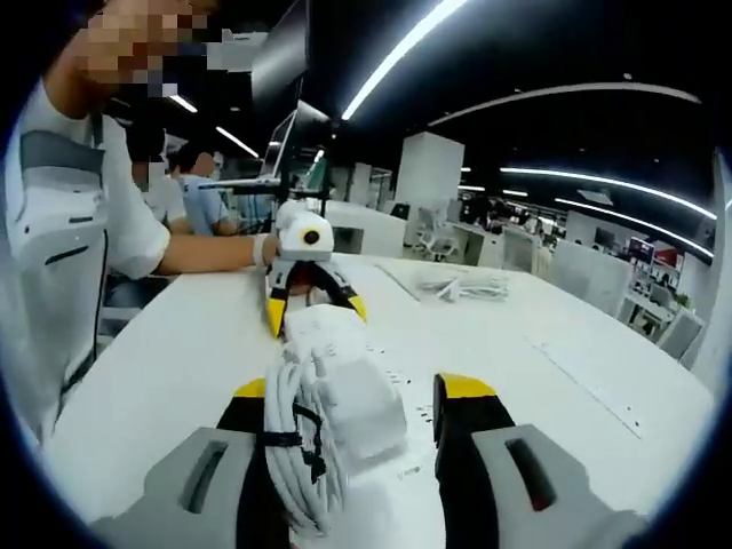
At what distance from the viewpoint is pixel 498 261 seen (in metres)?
2.63

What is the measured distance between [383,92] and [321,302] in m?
4.36

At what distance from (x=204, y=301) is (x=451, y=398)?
1.135 ft

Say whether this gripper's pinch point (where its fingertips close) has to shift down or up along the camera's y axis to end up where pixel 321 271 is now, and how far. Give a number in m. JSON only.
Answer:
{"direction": "up", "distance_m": 0.058}

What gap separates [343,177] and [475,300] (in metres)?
5.26

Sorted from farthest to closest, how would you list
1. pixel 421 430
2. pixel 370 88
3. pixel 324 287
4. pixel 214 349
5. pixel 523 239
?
pixel 370 88 → pixel 523 239 → pixel 324 287 → pixel 214 349 → pixel 421 430

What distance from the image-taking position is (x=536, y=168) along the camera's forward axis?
3.89 meters

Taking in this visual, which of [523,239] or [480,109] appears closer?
[523,239]

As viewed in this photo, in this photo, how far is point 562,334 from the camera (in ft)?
1.16

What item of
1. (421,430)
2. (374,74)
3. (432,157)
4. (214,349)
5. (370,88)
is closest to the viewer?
(421,430)

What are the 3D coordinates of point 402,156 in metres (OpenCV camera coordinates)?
(0.848, -2.756, 5.166)

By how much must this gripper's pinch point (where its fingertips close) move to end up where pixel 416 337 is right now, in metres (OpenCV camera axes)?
(0.056, 0.030, 0.181)

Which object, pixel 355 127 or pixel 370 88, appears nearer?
pixel 370 88

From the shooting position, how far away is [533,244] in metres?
1.52

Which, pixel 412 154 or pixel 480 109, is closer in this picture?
pixel 480 109

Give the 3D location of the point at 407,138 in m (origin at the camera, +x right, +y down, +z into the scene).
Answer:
(0.969, -3.118, 4.931)

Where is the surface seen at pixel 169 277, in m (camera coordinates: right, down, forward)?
(-0.382, 0.007, 0.357)

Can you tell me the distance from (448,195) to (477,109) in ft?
7.23

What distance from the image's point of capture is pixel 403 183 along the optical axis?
5.08m

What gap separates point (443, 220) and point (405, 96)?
2.30 metres

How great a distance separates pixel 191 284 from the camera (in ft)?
1.11

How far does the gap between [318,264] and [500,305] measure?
0.39 meters

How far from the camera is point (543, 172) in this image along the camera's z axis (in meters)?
3.79

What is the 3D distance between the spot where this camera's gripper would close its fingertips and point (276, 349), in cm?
15.7

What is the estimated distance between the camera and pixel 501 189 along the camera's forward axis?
4.76m

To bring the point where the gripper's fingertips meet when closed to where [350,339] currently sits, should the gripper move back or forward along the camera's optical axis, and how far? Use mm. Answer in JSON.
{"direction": "forward", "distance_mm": 99}

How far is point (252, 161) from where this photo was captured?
15.656 feet
